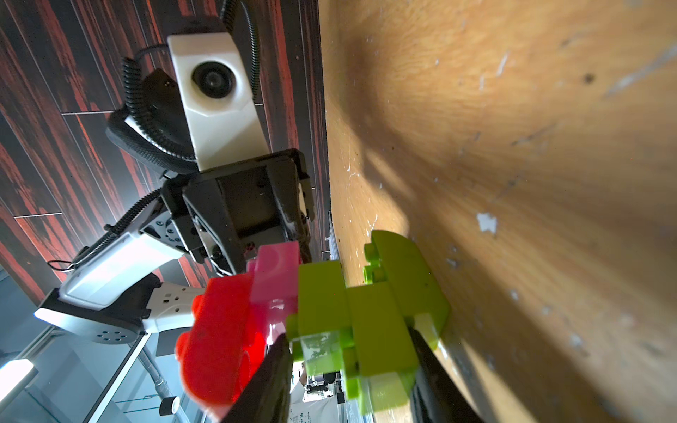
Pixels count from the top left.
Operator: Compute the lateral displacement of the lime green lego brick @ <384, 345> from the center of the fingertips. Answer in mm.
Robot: 13 to the right
